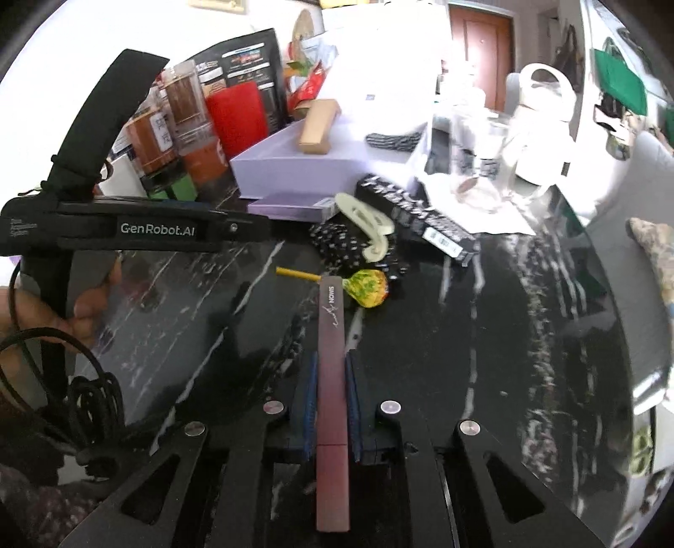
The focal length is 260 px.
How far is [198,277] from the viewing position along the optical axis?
233 millimetres

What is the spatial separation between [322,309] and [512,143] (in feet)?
0.739

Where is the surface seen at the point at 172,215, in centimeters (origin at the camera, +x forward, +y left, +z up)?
(8.9, 6.5, 2.9)

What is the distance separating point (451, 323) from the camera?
0.548 feet

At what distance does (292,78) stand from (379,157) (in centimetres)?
43.7

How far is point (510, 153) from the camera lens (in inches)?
6.87

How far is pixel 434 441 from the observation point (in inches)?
2.38

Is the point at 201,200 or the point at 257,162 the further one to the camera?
the point at 201,200

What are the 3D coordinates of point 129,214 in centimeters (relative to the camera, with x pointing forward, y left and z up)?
(7.6, 7.9, 2.9)

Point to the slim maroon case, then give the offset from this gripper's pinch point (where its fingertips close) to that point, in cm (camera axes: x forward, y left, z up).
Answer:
[332, 380], offset (-2.4, 0.1, -0.3)

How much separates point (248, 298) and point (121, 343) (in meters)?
0.146

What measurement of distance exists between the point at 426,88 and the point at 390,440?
0.499m

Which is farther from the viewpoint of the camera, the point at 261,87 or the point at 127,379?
the point at 261,87

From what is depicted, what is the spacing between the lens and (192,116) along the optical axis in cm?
29.3

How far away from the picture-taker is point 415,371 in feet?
0.491

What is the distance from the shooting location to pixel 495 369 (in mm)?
140

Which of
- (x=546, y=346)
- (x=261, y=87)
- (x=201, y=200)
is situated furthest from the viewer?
(x=261, y=87)

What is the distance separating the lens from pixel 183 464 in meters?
0.047

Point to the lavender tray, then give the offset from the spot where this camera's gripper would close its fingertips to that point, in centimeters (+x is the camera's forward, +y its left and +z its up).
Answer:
[295,162], offset (12.4, 4.0, 17.0)

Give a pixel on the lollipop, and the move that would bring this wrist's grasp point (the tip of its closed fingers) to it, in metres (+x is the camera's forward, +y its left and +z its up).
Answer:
(365, 288), offset (0.042, -0.022, 0.036)
